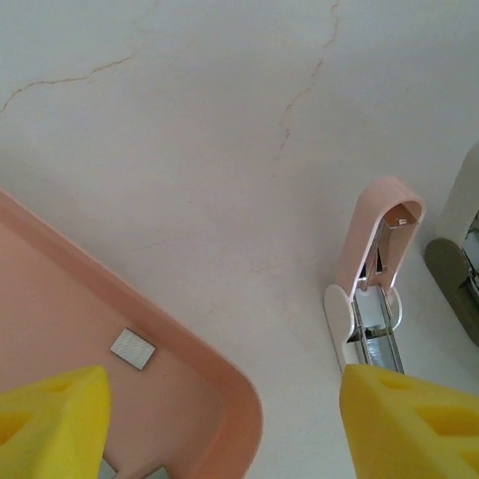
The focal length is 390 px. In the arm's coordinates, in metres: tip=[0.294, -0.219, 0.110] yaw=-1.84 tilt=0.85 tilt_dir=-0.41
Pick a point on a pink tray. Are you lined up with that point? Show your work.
Pink tray: at (199, 359)
Spot straight below the gripper: (194, 393)
Offset right in the image ≈ 0.000 m
Offset up in the image ≈ 0.012 m
Image right, in the arm's axes = (cos(yaw), sin(yaw)) = (cos(-1.84), sin(-1.84)) = (-0.266, -0.964)
Image up, in the arm's axes = (-sin(yaw), cos(yaw)) = (0.964, -0.266)
Move = offset right × image right + offset up × image up = 0.000 × (-0.266, -0.964) + 0.012 × (0.964, -0.266) = (0.012, -0.003) m
Target = tip + move = (0.294, -0.219) + (0.012, -0.003) = (0.306, -0.222) m
Length of the move = √(0.012² + (-0.003)²) = 0.012 m
Lined up (within 0.02 m)? 0.012 < 0.02, so yes
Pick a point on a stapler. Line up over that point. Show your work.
Stapler: at (372, 299)
Spot straight below the gripper: (194, 393)
Offset right in the image ≈ 0.081 m
Offset up in the image ≈ 0.040 m
Image right, in the arm's axes = (cos(yaw), sin(yaw)) = (cos(-1.84), sin(-1.84)) = (-0.266, -0.964)
Image up, in the arm's axes = (-sin(yaw), cos(yaw)) = (0.964, -0.266)
Move = offset right × image right + offset up × image up = 0.081 × (-0.266, -0.964) + 0.040 × (0.964, -0.266) = (0.017, -0.089) m
Target = tip + move = (0.294, -0.219) + (0.017, -0.089) = (0.311, -0.308) m
Length of the move = √(0.017² + (-0.089)²) = 0.091 m
Lined up already (within 0.02 m)? 0.091 ≥ 0.02, so no
